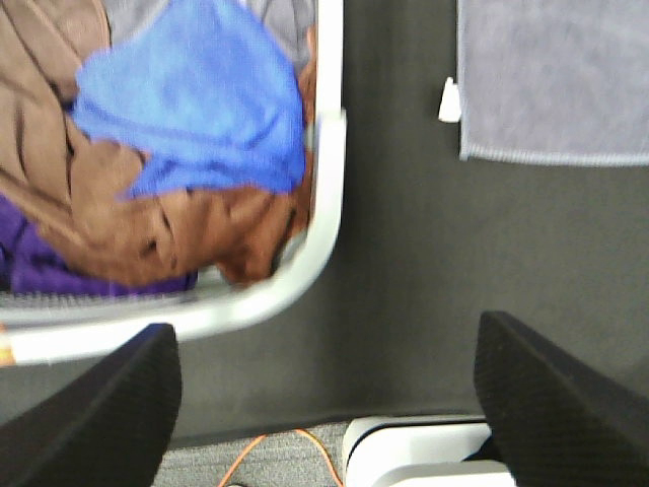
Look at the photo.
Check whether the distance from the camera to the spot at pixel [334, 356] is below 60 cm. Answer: yes
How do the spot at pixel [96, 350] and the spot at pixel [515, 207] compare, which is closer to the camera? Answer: the spot at pixel [96, 350]
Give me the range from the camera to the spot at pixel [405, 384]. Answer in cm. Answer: 36.2 cm
